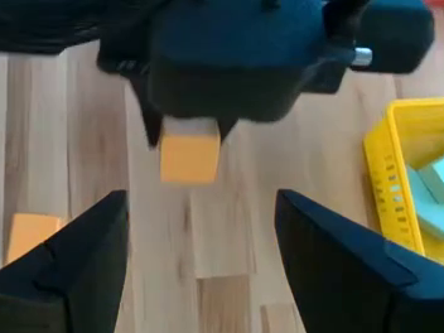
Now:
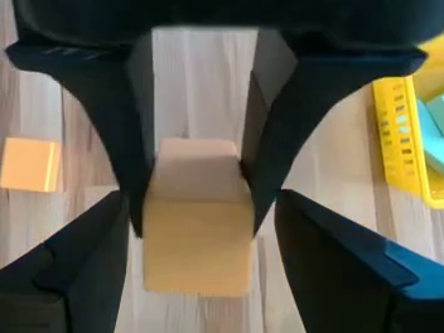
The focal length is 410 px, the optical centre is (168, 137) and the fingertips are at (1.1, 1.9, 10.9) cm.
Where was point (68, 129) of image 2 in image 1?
[74, 207]
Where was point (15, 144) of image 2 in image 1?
[23, 219]
